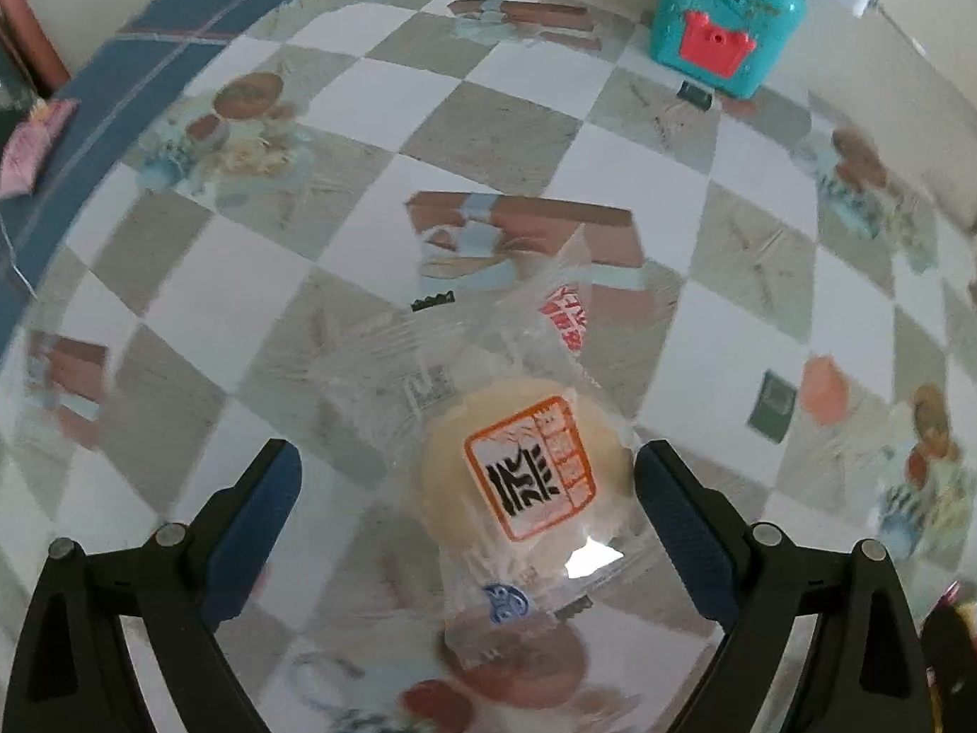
I'm wondering whether the orange label seen at 531,468 is less wide than 0.05 m. Reply YES or NO.
Answer: YES
Distance from camera: which is greater, the orange label seen at 531,468 or the teal toy box?
Answer: the teal toy box
